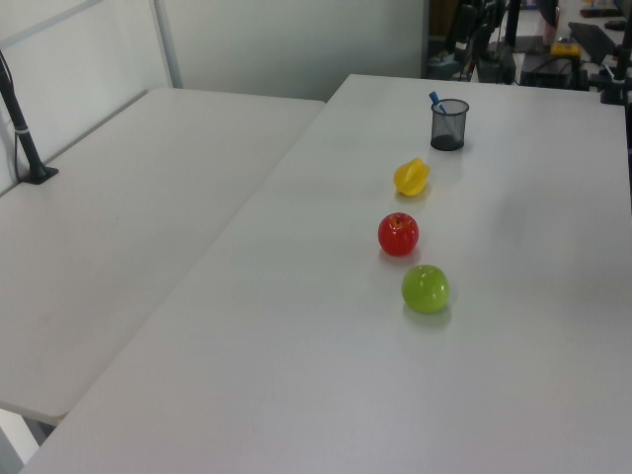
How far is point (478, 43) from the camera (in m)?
1.187
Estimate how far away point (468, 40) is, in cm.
109.6
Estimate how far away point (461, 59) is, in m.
1.124
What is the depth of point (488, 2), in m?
1.087
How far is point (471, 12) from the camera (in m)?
1.056
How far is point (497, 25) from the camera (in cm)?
116.7
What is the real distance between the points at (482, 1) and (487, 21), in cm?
6.0
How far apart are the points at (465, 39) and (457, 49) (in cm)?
3.5
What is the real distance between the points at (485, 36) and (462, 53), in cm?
9.6
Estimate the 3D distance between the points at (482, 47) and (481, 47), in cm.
0.2
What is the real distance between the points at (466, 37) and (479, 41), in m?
0.118
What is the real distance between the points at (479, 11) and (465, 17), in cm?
3.3
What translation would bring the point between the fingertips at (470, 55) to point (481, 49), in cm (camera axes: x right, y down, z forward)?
2.8, -2.0, 2.6
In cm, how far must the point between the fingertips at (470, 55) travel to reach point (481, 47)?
4.4
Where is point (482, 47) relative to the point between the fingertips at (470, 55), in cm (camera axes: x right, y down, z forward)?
2.9, -2.3, 2.4
